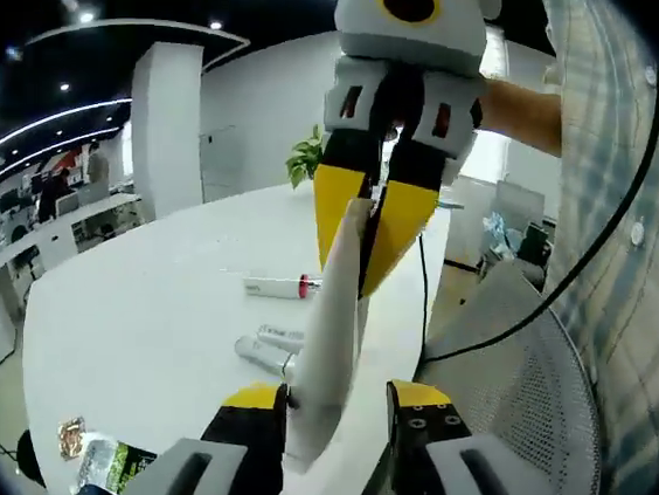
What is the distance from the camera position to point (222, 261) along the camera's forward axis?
0.58 metres

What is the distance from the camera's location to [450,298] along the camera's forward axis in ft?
5.93

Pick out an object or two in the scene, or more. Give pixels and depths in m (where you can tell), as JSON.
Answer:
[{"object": "red band", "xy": [304, 286]}, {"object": "white table", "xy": [136, 325], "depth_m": 0.331}]

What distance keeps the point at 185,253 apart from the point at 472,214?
2351mm

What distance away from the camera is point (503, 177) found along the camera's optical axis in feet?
6.21

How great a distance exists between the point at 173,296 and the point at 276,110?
2830mm

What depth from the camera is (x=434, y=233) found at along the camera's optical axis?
2.791 ft

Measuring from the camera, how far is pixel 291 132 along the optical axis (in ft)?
8.68

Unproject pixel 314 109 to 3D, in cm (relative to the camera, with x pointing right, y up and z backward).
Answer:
(-16.7, 154.7, -245.2)

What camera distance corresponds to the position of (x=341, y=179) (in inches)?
3.82

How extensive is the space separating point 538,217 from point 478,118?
2.05m

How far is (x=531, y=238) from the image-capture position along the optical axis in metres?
1.26

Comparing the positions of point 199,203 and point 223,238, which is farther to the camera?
point 199,203

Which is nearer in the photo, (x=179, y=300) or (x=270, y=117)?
(x=179, y=300)

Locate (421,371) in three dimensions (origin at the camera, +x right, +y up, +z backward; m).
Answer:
(0.131, -0.174, -0.302)

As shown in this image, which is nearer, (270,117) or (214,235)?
(214,235)

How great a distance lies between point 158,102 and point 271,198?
2026mm

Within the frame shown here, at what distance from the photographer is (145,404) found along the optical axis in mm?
200
